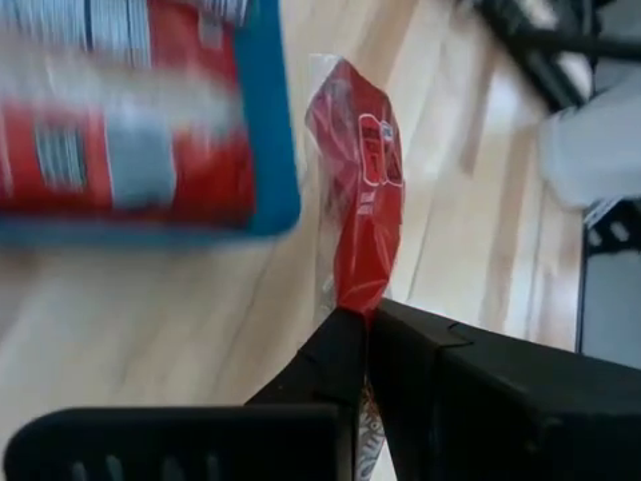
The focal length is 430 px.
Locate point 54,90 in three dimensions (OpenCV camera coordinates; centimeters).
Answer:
(-9.8, -5.5, 15.8)

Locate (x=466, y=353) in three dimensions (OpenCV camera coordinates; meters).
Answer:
(0.021, 0.017, 0.063)

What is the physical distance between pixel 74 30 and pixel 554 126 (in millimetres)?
570

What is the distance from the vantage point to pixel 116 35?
18.1 centimetres

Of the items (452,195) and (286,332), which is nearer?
(286,332)

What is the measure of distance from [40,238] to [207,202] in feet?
0.25

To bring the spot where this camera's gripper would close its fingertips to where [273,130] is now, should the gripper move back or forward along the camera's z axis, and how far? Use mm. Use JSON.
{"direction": "forward", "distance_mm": 112}

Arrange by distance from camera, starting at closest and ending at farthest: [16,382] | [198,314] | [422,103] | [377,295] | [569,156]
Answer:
[377,295], [16,382], [198,314], [422,103], [569,156]

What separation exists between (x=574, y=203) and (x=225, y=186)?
539 mm

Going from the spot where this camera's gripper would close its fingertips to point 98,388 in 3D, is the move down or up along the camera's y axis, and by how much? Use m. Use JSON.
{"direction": "down", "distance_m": 0.047}

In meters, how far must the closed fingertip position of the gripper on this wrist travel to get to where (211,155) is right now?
0.12

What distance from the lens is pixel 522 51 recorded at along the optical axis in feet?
1.81

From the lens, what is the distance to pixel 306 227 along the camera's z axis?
11.62 inches

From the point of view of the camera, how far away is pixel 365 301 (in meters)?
0.10

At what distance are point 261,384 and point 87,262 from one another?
0.369ft

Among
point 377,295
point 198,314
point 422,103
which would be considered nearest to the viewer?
point 377,295

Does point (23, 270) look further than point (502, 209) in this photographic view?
No

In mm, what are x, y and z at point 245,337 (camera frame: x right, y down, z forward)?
(-43, 55, 246)

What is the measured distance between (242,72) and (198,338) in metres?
0.14

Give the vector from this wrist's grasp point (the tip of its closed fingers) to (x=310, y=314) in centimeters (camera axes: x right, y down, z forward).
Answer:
(-1.7, 2.8, 16.9)

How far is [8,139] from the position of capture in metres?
0.15

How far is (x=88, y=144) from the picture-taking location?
0.533 ft

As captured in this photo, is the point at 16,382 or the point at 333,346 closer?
the point at 333,346

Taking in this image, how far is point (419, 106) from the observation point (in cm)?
41.7

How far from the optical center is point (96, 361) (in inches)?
7.72

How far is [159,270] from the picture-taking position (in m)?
0.22
